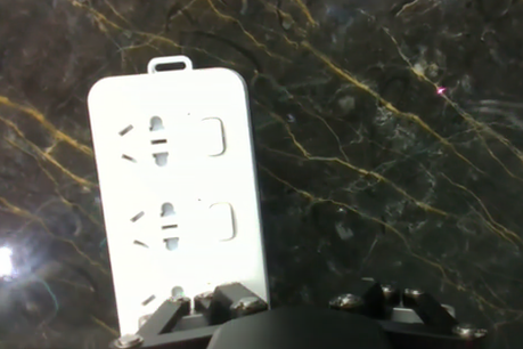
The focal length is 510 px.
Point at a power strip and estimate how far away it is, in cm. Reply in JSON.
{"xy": [169, 115], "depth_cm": 24.5}
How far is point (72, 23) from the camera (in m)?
0.265
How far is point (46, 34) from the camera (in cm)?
26.5
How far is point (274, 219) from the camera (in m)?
0.284
